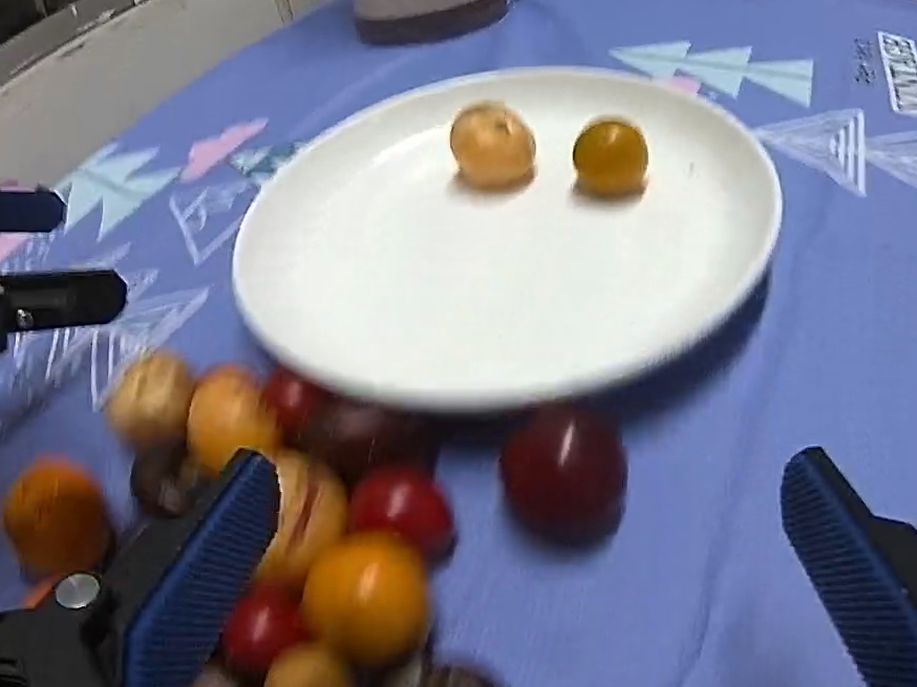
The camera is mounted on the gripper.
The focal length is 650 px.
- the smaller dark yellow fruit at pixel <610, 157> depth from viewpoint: 12.1in.
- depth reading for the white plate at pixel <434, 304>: 11.1in.
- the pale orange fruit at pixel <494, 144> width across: 1.8in.
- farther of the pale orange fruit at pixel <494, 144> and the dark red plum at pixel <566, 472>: The pale orange fruit.
